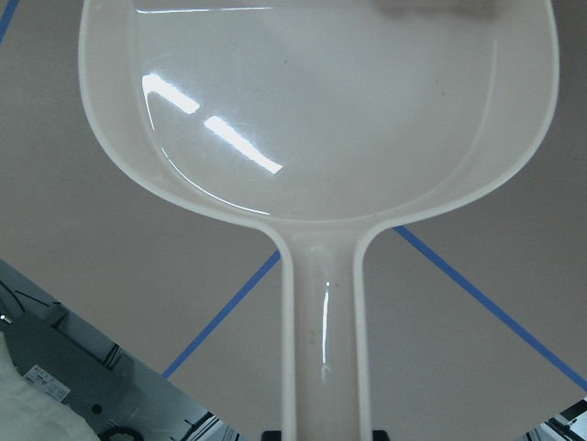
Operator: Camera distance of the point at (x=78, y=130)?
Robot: ~0.491 m
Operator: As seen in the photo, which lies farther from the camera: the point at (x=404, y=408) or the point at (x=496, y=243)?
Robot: the point at (x=404, y=408)
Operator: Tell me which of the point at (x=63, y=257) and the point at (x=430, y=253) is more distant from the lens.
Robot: the point at (x=63, y=257)
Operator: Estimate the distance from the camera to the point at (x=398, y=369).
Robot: ~0.540 m
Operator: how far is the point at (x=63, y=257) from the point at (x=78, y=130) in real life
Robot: ~0.176 m
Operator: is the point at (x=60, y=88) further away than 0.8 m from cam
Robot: no
